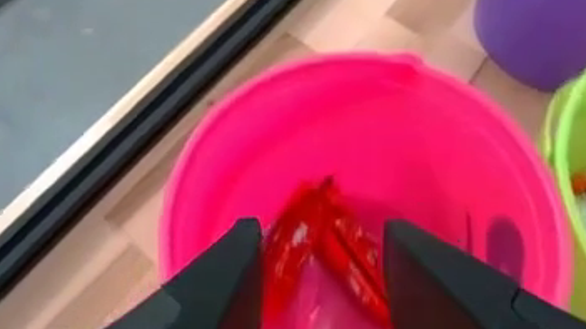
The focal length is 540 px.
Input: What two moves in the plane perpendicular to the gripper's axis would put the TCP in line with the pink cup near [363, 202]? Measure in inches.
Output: right: 1.5 inches, then down: 3.0 inches
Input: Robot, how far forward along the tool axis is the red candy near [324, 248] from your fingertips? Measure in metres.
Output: 0.157 metres
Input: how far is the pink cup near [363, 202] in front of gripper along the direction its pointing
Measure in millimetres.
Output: 173 millimetres
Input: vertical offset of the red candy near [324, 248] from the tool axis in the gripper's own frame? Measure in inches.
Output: down: 3.7 inches
